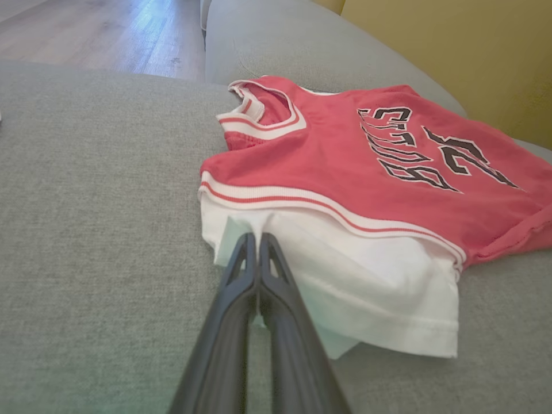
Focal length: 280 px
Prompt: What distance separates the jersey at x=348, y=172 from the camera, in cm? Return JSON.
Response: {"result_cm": 20.3}

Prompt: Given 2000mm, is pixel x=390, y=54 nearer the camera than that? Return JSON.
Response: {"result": true}

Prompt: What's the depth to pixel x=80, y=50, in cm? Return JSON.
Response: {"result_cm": 117.1}

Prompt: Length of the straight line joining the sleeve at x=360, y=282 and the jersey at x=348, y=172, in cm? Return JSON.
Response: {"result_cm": 10.5}

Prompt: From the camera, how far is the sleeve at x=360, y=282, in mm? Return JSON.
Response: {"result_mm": 115}

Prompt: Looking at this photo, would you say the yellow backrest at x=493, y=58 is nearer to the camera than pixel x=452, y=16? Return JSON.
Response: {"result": true}

